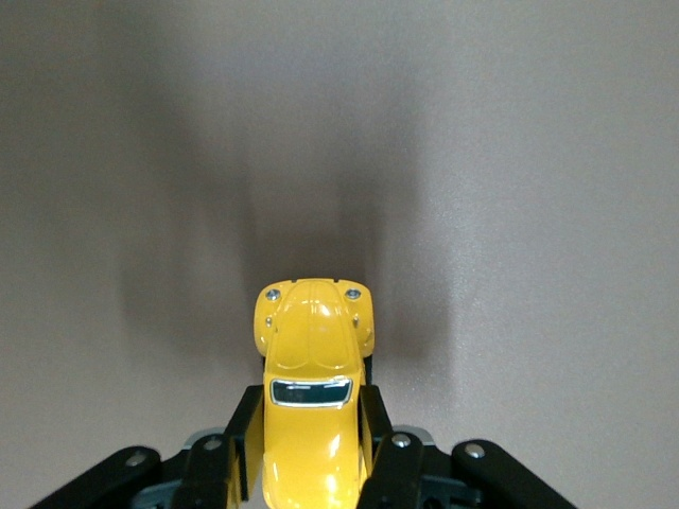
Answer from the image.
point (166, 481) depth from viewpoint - 4in
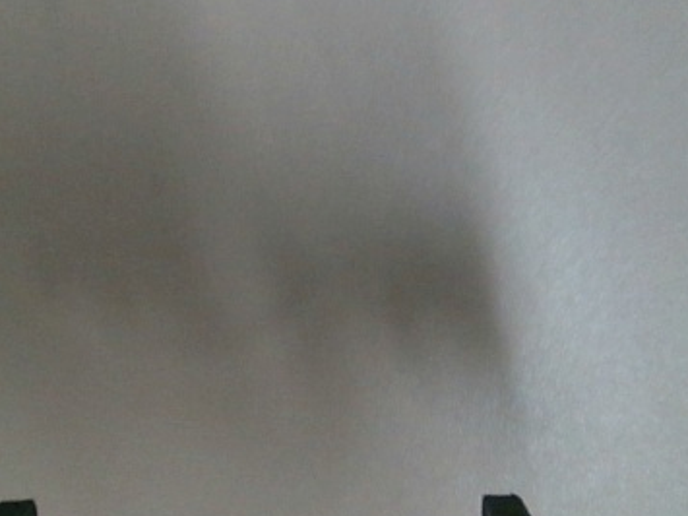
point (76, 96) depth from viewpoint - 11in
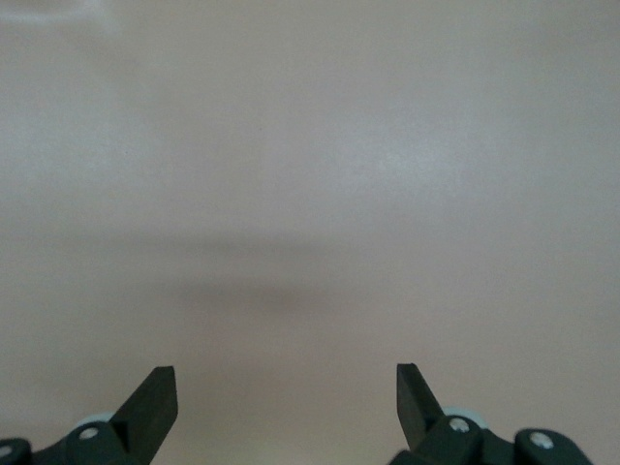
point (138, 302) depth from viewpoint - 27in
